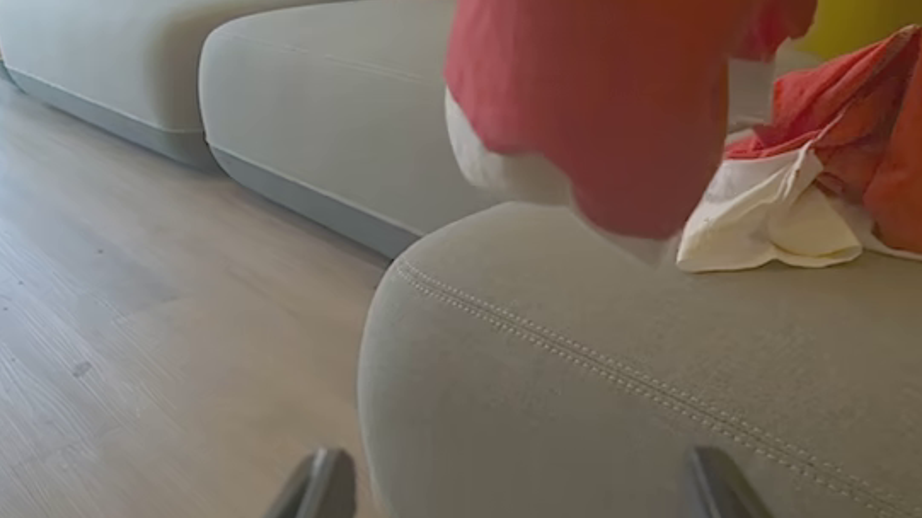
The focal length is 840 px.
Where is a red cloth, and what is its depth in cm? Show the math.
Position in the image: (875, 106)
Edges: (834, 60), (906, 249)
Apparent span = sqrt((906 - 834)^2 + (249 - 60)^2) = 202 px
True span ≈ 12.5 cm
Depth = focal length * true span / apparent span = 840 * 12.5 / 202 = 52.0 cm
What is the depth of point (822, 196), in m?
0.536
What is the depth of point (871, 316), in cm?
48.0
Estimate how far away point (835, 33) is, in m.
1.230
